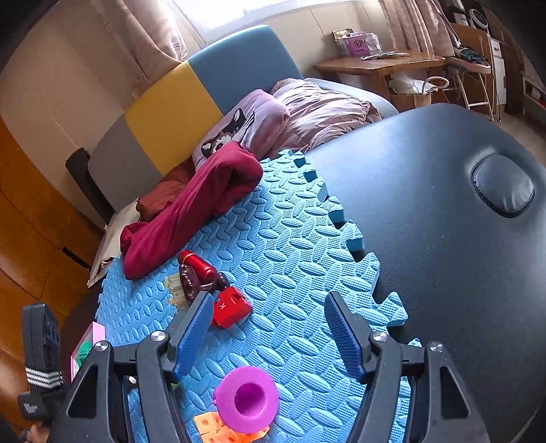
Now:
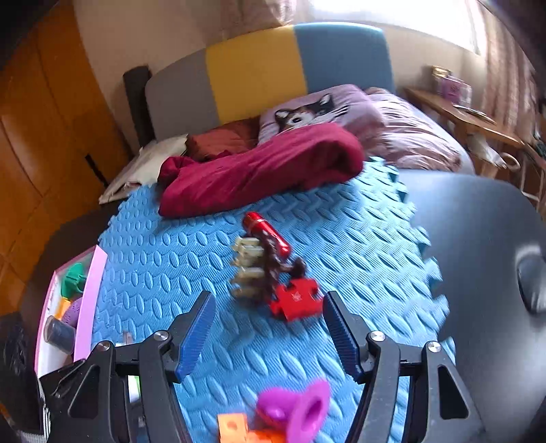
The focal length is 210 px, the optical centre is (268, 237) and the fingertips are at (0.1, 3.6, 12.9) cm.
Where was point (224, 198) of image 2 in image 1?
[166, 248]
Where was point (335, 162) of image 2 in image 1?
[231, 181]
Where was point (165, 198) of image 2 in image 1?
[126, 266]
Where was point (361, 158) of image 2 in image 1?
[257, 163]
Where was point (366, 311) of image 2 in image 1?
[287, 297]
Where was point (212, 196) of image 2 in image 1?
[157, 249]
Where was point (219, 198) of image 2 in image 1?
[162, 249]
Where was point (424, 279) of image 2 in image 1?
[341, 244]
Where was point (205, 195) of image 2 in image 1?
[152, 251]
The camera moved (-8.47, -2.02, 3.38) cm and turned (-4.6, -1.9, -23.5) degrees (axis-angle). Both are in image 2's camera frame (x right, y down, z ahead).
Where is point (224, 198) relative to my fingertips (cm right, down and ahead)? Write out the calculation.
Match in image 1: (166, 248)
Lens distortion: too large to triangulate
Depth ≈ 28.5 cm
Right of the camera ≈ -6.1 cm
Down from the camera ≈ -5.4 cm
From the fingertips = (right, down, depth) − fingertips = (-6.1, -5.4, 28.5) − (0.1, 3.6, 12.9) = (-6.2, -9.0, 15.6) cm
Between the fingers? no
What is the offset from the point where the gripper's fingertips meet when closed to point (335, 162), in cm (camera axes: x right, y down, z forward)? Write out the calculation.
Match in image 1: (231, 181)
Lens distortion: too large to triangulate
Depth ≈ 24.2 cm
Right of the camera ≈ 8.5 cm
Down from the camera ≈ -9.4 cm
From the fingertips = (right, down, depth) − fingertips = (8.5, -9.4, 24.2) − (0.1, 3.6, 12.9) = (8.4, -13.0, 11.3) cm
Between the fingers? no
